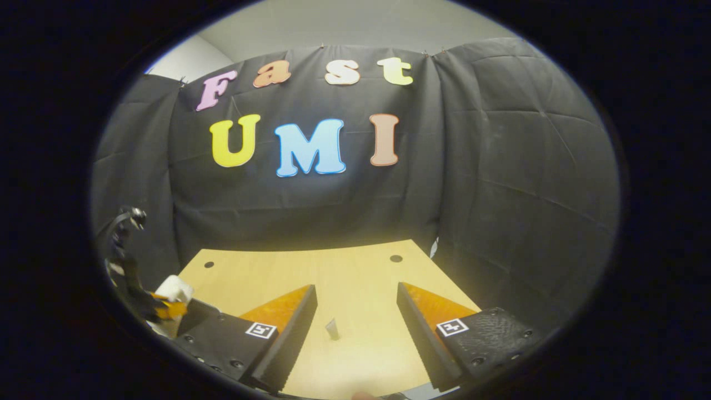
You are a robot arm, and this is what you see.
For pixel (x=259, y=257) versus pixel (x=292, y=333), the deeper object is pixel (x=259, y=257).
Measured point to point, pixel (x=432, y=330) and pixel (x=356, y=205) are 869 millimetres apart.
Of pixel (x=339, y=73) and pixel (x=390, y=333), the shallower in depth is pixel (x=390, y=333).
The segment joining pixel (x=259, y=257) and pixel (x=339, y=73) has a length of 1080 millimetres.
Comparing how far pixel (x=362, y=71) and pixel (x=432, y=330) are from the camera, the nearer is pixel (x=432, y=330).
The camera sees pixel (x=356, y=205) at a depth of 933 millimetres.
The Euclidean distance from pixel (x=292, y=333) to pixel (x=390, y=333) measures 418 millimetres.
